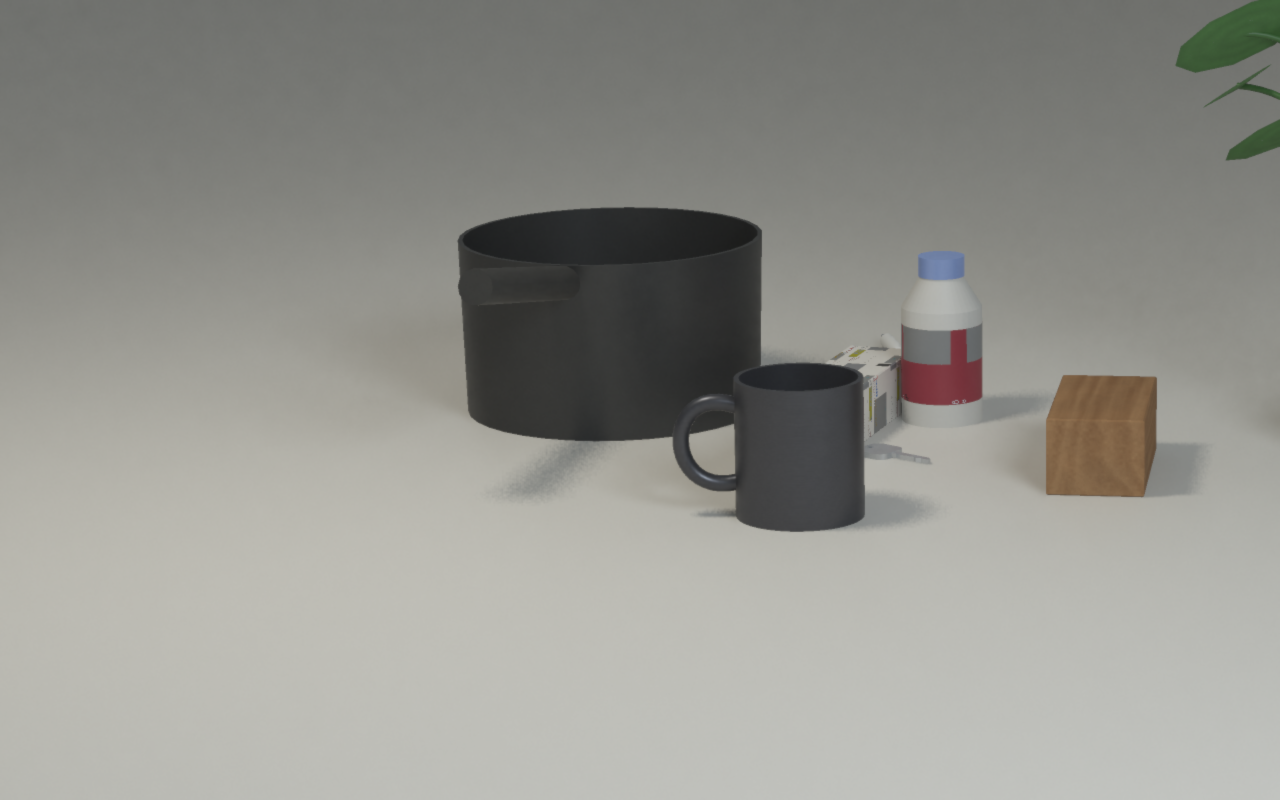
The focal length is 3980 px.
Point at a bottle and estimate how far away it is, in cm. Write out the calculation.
Location: (941, 346)
Edges: (942, 251), (942, 427)
Size in the image = 427 - 251 = 176 px
Real size ≈ 11.3 cm
Depth = focal length · real size / size in the image = 3980 · 11.3 / 176 = 255.5 cm
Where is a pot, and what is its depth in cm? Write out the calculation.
Location: (607, 319)
Edges: (463, 324), (760, 324)
Size in the image = 760 - 463 = 297 px
Real size ≈ 19.3 cm
Depth = focal length · real size / size in the image = 3980 · 19.3 / 297 = 258.6 cm
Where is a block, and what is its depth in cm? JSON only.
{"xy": [1101, 436], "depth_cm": 237.5}
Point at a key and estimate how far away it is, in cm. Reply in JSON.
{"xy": [890, 452], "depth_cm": 248.5}
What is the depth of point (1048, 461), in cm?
238.5
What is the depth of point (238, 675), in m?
2.074
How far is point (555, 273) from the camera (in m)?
2.482
